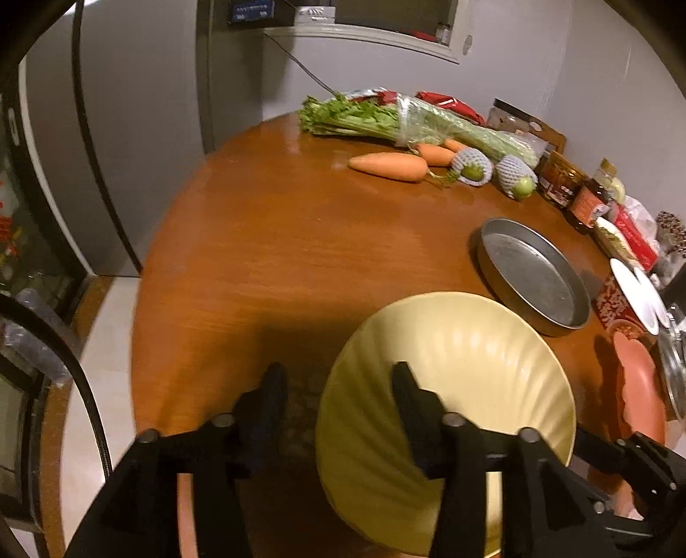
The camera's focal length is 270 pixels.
Checking: how far is the spot at pixel (470, 155) from my camera right now? Report lengths in centimeters. Answer in JSON.
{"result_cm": 30.1}
Estimate the distance that separates the spot at pixel (268, 429) and the spot at pixel (444, 216). Report lengths in centimeters. Answer in JSON.
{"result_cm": 24.7}
Could you estimate how far the spot at pixel (350, 131) is from the camera? Report lengths in centimeters. Answer in JSON.
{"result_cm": 34.8}
What is the distance between the spot at pixel (263, 197) and the spot at pixel (311, 358), measured point to point? Report lengths in centimeters. Answer in JSON.
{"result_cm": 16.4}
What's the z-distance of the spot at pixel (311, 358) from the camera? Report lengths in centimeters. Answer in JSON.
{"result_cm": 13.8}
The spot at pixel (415, 216) is how far from the camera? Report lengths in centimeters. Answer in JSON.
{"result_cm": 24.4}
Can you tell how far the spot at pixel (263, 197) is from the camera? Report lengths in centimeters. Answer in JSON.
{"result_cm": 23.5}
